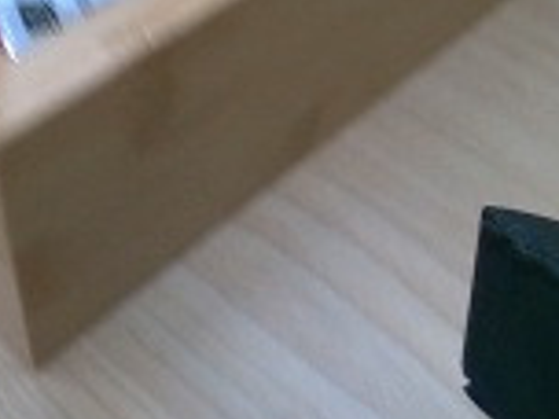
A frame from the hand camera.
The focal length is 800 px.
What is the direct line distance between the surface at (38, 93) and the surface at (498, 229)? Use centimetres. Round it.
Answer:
6
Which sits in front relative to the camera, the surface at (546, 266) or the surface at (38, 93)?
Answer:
surface at (546, 266)
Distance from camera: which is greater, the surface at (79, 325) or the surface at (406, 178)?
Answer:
surface at (406, 178)
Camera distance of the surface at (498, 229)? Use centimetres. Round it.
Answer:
10
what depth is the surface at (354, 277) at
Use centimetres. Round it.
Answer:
19
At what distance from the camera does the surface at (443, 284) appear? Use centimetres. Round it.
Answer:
19
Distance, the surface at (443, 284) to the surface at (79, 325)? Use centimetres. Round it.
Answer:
8
